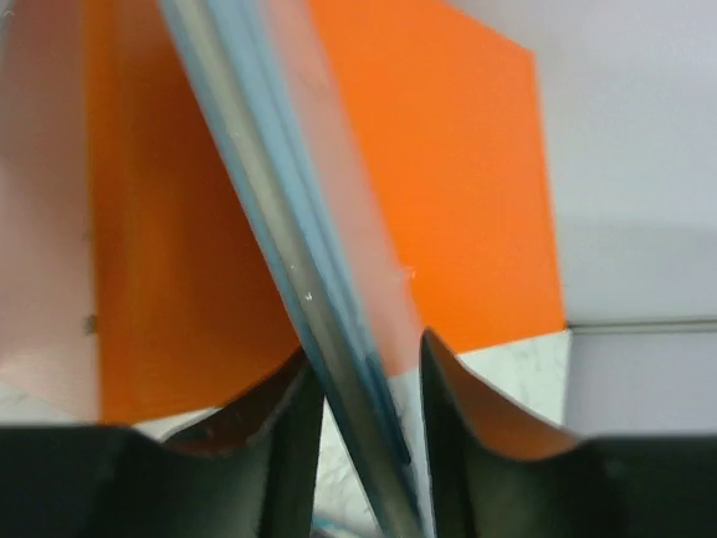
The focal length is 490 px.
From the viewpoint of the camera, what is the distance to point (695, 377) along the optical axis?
942 mm

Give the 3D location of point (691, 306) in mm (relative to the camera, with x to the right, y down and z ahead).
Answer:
(655, 73, 924)

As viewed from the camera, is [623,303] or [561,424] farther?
[561,424]

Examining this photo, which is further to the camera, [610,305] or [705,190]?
[610,305]

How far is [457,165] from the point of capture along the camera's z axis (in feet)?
1.040

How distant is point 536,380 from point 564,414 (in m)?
0.147

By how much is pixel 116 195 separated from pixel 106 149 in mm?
17

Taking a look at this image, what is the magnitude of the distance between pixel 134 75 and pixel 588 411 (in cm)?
113.7

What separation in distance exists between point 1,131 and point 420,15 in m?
0.307

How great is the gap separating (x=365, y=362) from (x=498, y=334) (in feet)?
0.755

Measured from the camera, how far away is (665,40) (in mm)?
427

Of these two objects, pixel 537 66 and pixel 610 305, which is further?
pixel 610 305

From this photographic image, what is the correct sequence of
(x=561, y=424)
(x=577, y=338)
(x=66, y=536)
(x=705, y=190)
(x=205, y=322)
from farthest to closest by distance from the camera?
(x=577, y=338), (x=561, y=424), (x=705, y=190), (x=205, y=322), (x=66, y=536)

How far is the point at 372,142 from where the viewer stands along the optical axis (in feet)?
0.876

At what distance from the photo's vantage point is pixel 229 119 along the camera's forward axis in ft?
0.353

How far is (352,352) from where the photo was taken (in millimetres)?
115

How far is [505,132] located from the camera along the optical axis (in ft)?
1.189

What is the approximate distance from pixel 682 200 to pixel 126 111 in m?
0.690

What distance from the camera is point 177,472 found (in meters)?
0.041

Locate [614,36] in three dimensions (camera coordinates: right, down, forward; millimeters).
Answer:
(236, -214, 437)

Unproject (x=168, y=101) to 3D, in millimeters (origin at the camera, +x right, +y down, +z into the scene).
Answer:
(-72, -64, 187)

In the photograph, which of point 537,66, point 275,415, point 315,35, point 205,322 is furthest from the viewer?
point 537,66

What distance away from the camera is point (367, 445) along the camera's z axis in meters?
0.117
